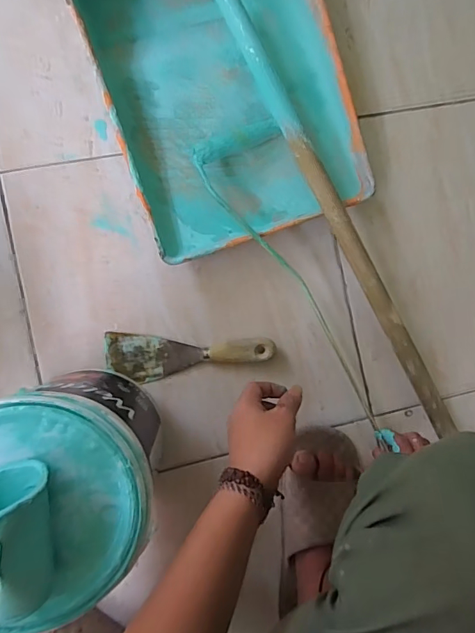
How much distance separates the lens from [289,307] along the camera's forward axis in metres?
0.556

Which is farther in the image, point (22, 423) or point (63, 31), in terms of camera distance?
point (63, 31)

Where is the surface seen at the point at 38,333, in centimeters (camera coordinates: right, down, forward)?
(-23.6, 1.9, 53.7)

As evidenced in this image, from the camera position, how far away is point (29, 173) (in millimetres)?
540

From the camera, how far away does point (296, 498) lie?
526 mm

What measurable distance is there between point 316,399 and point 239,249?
0.214m

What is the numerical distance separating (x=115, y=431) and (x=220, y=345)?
0.650 ft

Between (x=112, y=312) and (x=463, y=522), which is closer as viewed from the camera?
(x=463, y=522)

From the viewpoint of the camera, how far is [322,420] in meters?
0.566

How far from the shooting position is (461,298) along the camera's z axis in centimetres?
57.5

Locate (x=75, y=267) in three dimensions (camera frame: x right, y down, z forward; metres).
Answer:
(-0.194, -0.060, 0.536)

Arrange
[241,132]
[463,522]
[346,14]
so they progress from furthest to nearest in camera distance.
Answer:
[346,14] → [241,132] → [463,522]

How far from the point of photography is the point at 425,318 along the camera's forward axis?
1.891ft

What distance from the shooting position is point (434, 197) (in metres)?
0.569

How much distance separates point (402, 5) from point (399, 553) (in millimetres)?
651

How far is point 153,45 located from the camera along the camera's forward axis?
524 mm

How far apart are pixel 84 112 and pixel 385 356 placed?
0.490 meters

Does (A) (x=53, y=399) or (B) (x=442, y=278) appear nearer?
(A) (x=53, y=399)

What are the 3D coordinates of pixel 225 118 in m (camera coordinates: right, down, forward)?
(-0.014, -0.242, 0.529)

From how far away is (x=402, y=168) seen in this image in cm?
56.7

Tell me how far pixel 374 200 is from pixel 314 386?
26.0 centimetres

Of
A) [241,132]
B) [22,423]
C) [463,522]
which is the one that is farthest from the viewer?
[241,132]

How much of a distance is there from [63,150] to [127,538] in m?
0.439
